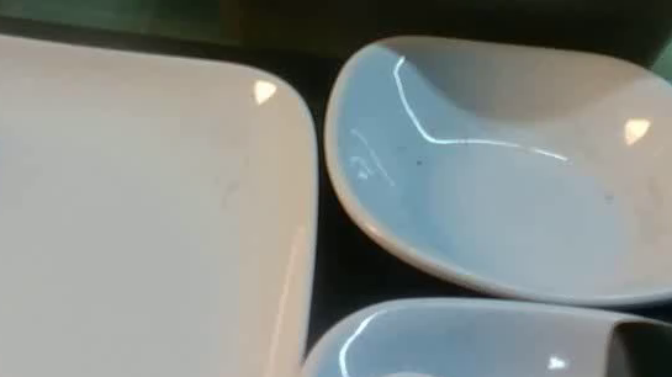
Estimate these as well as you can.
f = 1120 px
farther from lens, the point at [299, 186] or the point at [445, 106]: the point at [445, 106]
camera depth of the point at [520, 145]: 40.1 centimeters
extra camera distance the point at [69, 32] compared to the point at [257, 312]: 10.0 centimeters
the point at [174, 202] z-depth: 34.8 centimeters
